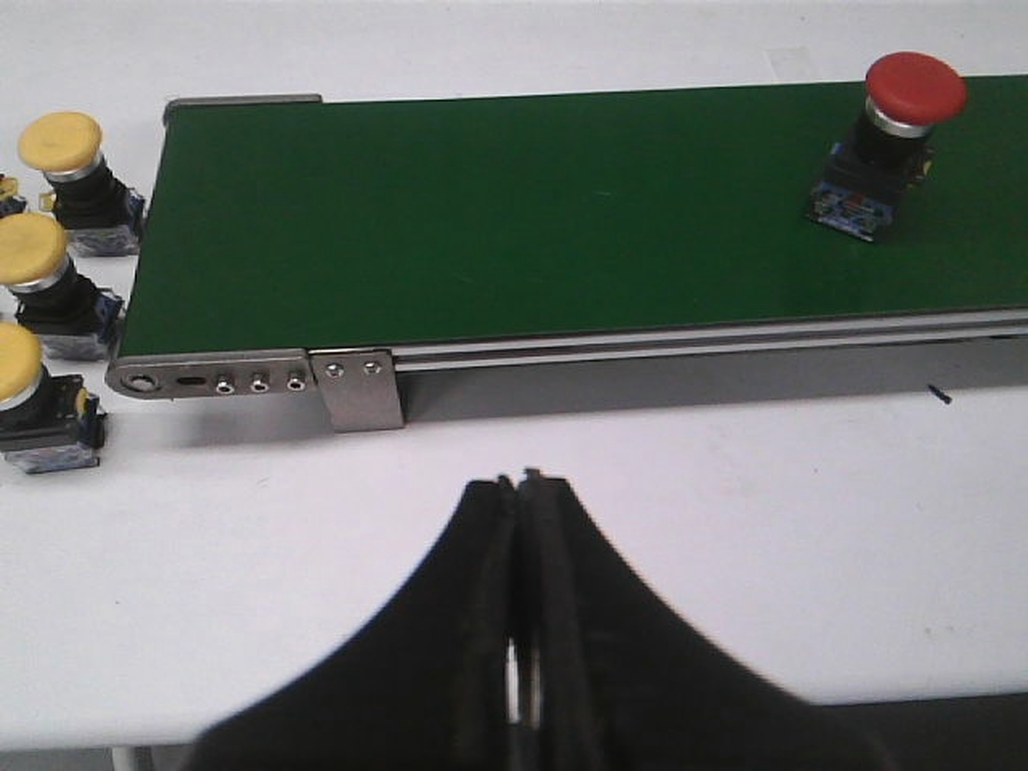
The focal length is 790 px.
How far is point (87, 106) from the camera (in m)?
0.50
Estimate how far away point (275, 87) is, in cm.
51.2
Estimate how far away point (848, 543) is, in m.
0.36
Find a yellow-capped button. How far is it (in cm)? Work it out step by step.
Position in the image: (61, 140)
Edges: (20, 141), (100, 141)
Size in the image = 100 − 20 = 80 px
Real size ≈ 3.6 cm
Depth = focal length × real size ÷ size in the image = 790 × 3.6 ÷ 80 = 35.5 cm
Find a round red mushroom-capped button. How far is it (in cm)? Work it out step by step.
Position in the image: (911, 87)
Edges: (868, 88), (964, 88)
Size in the image = 964 − 868 = 96 px
Real size ≈ 3.8 cm
Depth = focal length × real size ÷ size in the image = 790 × 3.8 ÷ 96 = 31.3 cm
